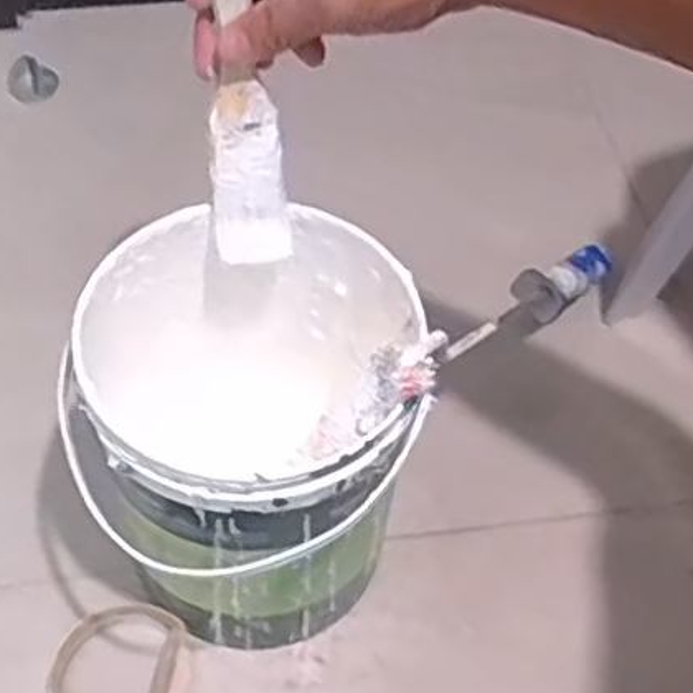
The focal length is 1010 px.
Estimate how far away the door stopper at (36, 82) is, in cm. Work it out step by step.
Opposite edges: (10, 67), (53, 95)
Real span ≈ 4.5 cm
Apparent span = √((53 - 10)² + (95 - 67)²) = 51 px
Depth = focal length · real span / apparent span = 1010 · 4.5 / 51 = 89.1 cm
